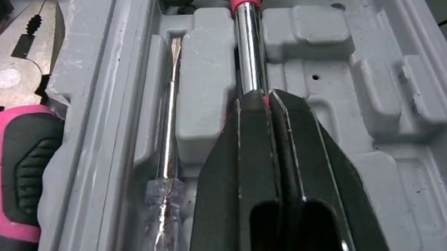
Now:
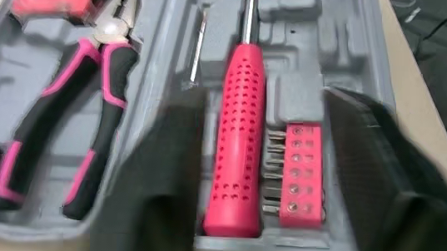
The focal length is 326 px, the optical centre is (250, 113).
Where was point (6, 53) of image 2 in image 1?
out of view
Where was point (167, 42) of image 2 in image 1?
[115, 106]
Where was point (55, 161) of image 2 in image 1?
out of view
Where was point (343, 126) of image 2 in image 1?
on the gripper
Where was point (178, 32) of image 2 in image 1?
[134, 86]
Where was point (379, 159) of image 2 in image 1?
on the gripper
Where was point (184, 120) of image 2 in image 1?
on the gripper
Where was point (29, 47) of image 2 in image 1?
out of view
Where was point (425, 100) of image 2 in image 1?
out of view
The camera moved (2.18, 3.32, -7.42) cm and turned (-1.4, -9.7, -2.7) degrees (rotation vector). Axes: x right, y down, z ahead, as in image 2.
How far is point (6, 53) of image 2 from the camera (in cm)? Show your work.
Same point in image 1: out of view, so can't triangulate
Estimated depth ≈ 21.2 cm
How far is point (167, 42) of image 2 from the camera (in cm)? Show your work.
Same point in image 1: (115, 106)
Lens distortion: small
Corrected for the turn = (115, 106) rotated by (1.4, 9.7, 2.7) degrees = (176, 94)
Disparity in y = 94 - 42 = 52 px
Pixels from centre = 94 - 113 = -19 px
Depth = (focal length × move down - pixels from centre × move ahead) / disparity = (326 × 3.32 - (-19) × (-7.42)) / 52 = (1082.32 - 140.98) / 52 = 941.34 / 52 = 18.1 cm
